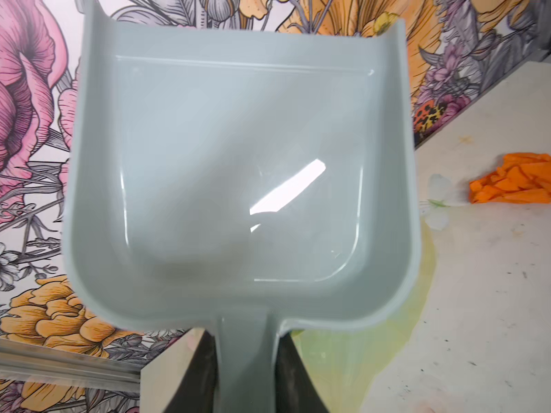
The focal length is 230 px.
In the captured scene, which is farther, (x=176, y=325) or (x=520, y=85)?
(x=520, y=85)

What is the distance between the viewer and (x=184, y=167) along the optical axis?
3.82 inches

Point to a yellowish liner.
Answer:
[399,322]

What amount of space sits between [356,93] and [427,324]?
0.391 meters

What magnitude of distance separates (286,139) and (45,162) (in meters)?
0.364

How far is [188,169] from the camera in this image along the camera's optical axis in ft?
0.319

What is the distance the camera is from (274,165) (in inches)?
4.11

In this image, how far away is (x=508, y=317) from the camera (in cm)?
35.0

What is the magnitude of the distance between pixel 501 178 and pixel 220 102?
0.497 meters

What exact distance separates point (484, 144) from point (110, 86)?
60.5 centimetres

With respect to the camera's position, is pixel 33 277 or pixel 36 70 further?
pixel 33 277

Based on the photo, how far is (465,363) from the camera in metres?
0.345

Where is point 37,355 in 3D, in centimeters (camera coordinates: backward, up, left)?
(-42.3, -28.5, 48.3)

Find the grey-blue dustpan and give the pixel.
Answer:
[238,161]

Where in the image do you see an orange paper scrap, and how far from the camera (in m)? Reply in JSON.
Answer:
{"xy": [521, 179], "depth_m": 0.412}

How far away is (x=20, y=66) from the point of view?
22.4cm

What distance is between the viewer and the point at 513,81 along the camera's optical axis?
522 millimetres

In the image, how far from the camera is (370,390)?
0.370 m

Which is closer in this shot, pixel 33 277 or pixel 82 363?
pixel 33 277

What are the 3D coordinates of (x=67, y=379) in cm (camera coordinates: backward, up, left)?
(-45.9, -35.0, 44.9)
